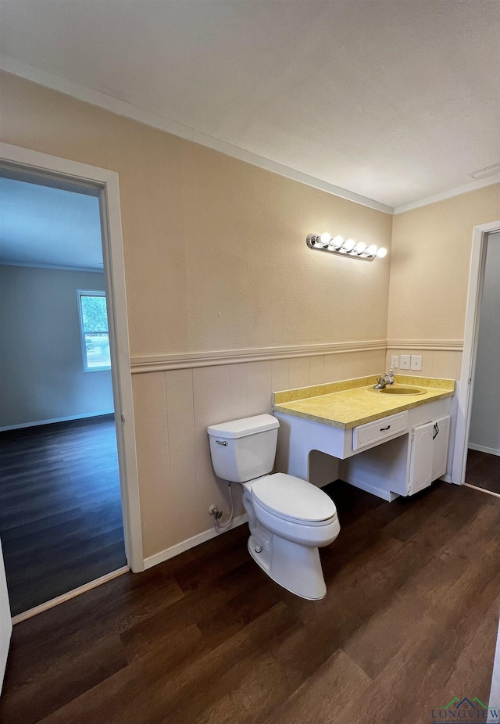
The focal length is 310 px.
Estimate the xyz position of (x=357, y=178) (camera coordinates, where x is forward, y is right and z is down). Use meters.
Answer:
(2.15, 0.76, -1.29)

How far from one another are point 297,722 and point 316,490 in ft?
2.72

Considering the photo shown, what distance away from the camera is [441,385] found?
97.6 inches

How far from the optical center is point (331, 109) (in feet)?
4.79

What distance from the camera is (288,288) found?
208 centimetres

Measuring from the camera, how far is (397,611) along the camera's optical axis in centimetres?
140

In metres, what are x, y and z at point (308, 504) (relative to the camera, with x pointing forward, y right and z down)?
(1.48, 0.28, 0.69)

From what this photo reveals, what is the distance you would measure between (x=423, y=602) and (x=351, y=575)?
1.10ft

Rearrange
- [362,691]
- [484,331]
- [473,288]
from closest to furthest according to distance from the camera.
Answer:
[362,691], [473,288], [484,331]

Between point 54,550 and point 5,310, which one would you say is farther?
point 5,310

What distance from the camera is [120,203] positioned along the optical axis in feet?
4.72

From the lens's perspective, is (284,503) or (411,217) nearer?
(284,503)

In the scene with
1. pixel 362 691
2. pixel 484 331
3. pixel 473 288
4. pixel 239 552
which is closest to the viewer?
pixel 362 691

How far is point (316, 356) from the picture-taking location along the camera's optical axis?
2295mm

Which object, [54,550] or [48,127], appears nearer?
[48,127]

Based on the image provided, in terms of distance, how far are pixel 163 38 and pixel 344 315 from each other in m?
1.89

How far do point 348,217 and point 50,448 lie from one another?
3909mm

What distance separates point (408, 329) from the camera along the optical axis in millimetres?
2680

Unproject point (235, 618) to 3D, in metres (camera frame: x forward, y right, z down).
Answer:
(1.38, -0.07, 1.15)

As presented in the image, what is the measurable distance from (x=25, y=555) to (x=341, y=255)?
2860 mm

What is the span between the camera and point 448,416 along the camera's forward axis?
241 cm

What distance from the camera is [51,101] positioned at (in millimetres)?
1267

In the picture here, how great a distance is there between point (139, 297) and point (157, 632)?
4.96 ft
